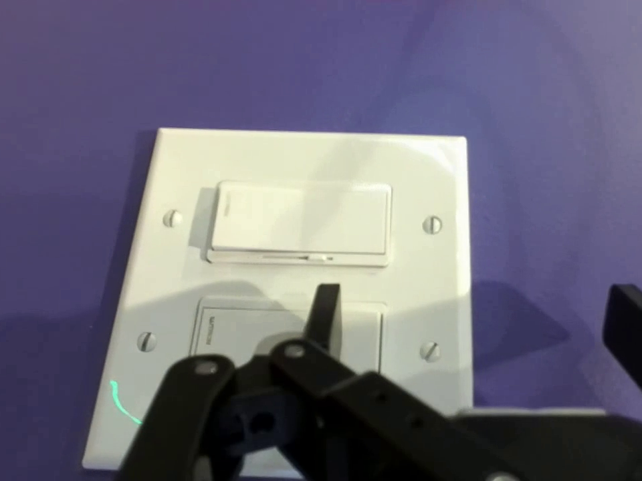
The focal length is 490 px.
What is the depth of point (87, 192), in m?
0.192
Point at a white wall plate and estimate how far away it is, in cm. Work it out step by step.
Position in the image: (420, 287)
Endpoints: (118, 299), (471, 299)
Size in pixels = 471 − 118 = 353 px
Physical size ≈ 12.5 cm
Depth = focal length × physical size ÷ size in pixels = 490 × 12.5 ÷ 353 = 17.4 cm
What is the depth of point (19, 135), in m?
0.202
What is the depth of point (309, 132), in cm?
19.7
